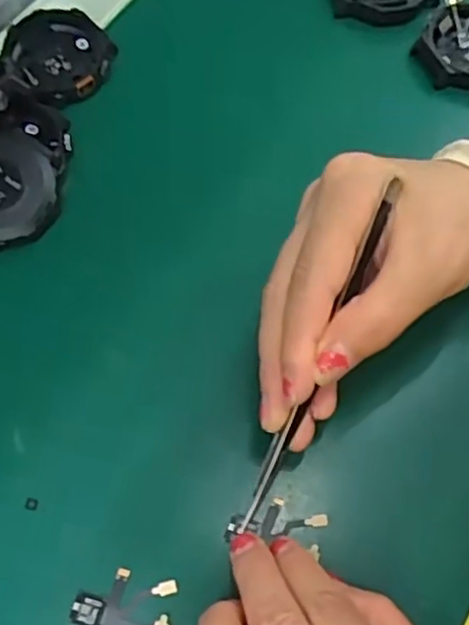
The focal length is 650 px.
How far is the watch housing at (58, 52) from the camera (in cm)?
31.5
